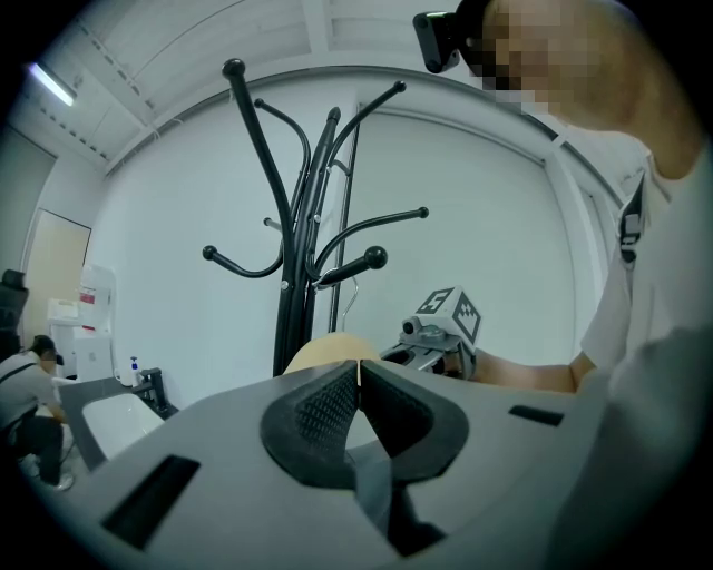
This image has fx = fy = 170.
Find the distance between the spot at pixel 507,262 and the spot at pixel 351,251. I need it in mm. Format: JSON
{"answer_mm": 771}

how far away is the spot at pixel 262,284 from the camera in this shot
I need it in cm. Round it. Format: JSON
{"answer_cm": 49}

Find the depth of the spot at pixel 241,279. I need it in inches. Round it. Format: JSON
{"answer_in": 19}

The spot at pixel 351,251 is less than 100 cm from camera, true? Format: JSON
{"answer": true}

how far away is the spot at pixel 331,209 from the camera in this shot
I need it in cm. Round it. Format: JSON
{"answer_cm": 53}

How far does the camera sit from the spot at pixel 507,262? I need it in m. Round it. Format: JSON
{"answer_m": 0.67}

